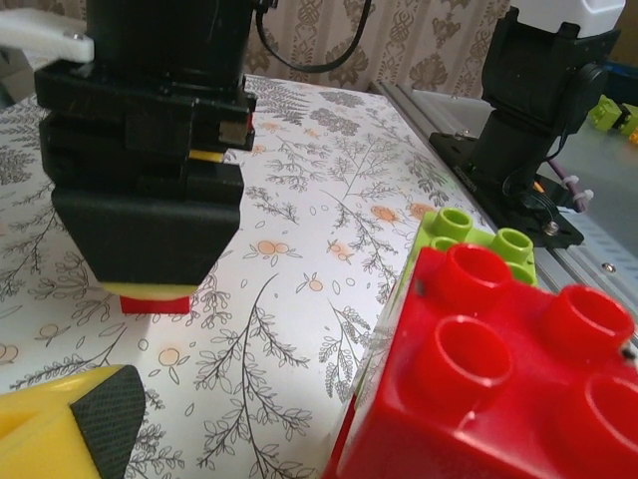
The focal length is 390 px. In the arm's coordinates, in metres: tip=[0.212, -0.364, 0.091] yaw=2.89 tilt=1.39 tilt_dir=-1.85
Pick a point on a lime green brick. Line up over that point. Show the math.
Lime green brick: at (478, 232)
Spot straight below the gripper: below the image
Offset right in the image ≈ 0.039 m
Offset up in the image ≈ 0.035 m
Image right, in the arm's axes = (cos(yaw), sin(yaw)) = (cos(2.89), sin(2.89)) = (-0.969, 0.249)
Image up, in the arm's axes = (-sin(yaw), cos(yaw)) = (-0.249, -0.969)
Move = offset right * image right + offset up * image up = 0.039 * (-0.969, 0.249) + 0.035 * (-0.249, -0.969) = (-0.047, -0.024) m
Goal = tip + move = (0.212, -0.364) + (-0.047, -0.024) = (0.165, -0.388) m
Length of the move = sqrt((-0.047)^2 + (-0.024)^2) = 0.053 m
Lined up before moving (within 0.02 m)? 0.053 >= 0.02, so no
